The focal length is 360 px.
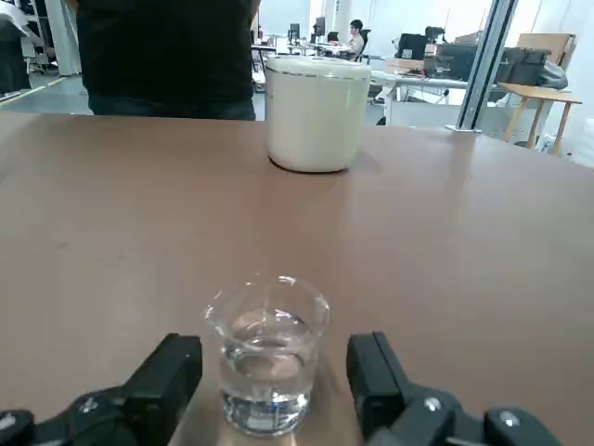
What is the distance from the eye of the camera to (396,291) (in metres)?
0.27

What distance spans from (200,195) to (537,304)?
0.33 meters

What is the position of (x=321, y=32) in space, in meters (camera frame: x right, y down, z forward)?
(0.330, -2.955, 5.413)

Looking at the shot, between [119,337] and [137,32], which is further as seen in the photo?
[137,32]

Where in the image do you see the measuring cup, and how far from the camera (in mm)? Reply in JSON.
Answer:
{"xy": [267, 357], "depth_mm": 145}

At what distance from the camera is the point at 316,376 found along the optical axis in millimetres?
194

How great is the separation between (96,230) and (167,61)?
0.52m

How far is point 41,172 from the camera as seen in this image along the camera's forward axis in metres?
0.41

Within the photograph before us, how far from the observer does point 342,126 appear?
459mm

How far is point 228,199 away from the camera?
389 millimetres

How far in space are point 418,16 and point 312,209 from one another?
220.91 inches

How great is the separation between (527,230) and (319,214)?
22.5cm

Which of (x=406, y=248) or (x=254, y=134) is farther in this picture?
(x=254, y=134)

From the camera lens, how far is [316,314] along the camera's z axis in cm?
16.5

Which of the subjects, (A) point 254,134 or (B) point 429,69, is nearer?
(A) point 254,134

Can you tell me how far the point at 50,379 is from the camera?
180 mm

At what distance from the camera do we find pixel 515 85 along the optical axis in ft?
8.04

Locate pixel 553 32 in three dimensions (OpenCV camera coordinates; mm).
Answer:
(2478, -1894, 3481)
